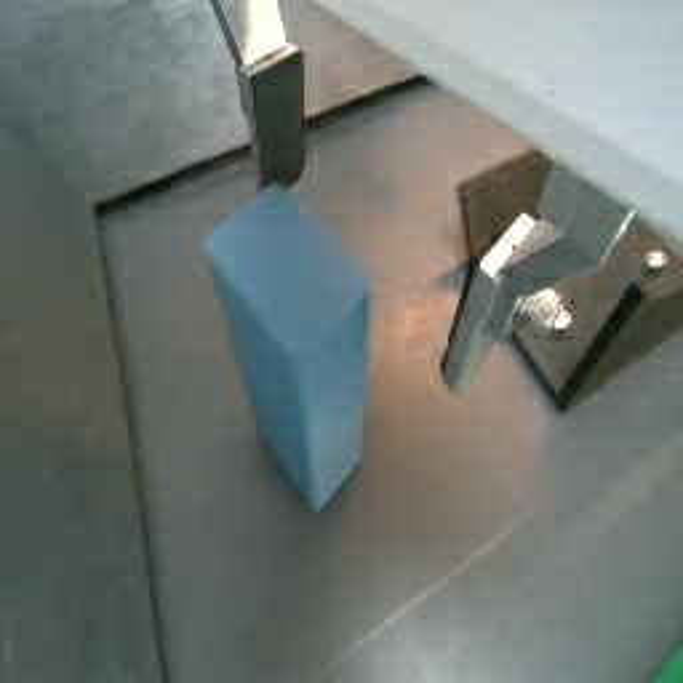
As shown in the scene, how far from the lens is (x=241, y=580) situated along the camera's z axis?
0.187 meters

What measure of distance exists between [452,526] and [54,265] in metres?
0.233

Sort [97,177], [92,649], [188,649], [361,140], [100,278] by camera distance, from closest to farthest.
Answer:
[92,649] → [188,649] → [100,278] → [97,177] → [361,140]

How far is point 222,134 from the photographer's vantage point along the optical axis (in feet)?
0.983

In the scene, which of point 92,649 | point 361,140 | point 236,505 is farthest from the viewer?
point 361,140

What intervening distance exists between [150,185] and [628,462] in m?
0.321

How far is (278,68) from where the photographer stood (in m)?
0.135

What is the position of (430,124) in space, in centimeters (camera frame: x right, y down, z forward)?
(7.7, -13.0, 32.8)

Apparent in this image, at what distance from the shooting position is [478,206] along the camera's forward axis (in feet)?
0.807

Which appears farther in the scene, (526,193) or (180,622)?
(526,193)

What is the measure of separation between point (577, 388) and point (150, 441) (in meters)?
0.216

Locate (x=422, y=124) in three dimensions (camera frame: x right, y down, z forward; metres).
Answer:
(0.070, -0.130, 0.328)

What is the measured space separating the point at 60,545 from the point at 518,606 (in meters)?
0.190

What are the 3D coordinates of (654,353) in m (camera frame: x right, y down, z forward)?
(0.183, 0.004, 0.235)

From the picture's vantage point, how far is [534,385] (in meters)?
0.227

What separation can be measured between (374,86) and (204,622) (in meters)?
0.299

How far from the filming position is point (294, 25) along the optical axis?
0.305 m

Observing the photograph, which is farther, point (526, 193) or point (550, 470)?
point (526, 193)

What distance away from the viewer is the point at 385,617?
0.589 ft

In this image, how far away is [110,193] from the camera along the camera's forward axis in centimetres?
28.3

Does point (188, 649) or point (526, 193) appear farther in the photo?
point (526, 193)

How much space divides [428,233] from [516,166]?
6.0cm

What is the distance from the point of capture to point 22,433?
0.561ft
